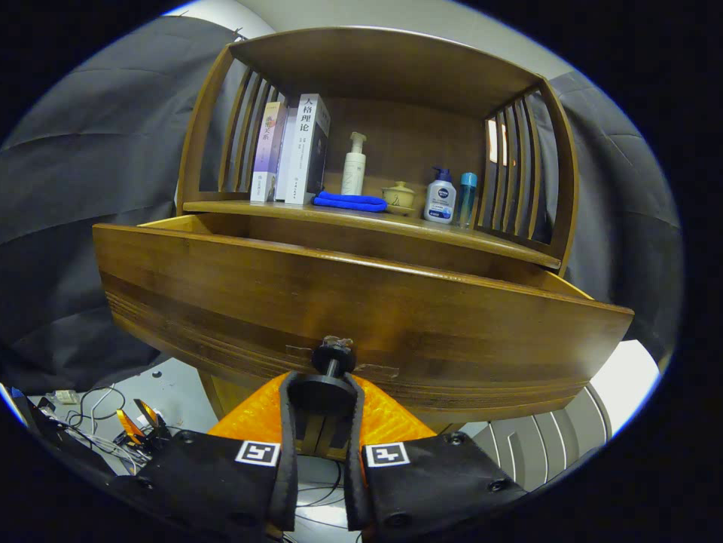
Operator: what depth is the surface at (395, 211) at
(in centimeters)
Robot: 49.5 cm.
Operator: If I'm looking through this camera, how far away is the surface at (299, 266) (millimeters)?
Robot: 137 mm.
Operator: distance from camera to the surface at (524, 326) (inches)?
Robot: 5.6 in.
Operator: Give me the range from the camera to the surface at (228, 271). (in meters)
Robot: 0.141 m.
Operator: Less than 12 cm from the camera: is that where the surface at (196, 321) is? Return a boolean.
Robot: False
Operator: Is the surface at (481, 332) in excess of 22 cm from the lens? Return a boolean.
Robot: False
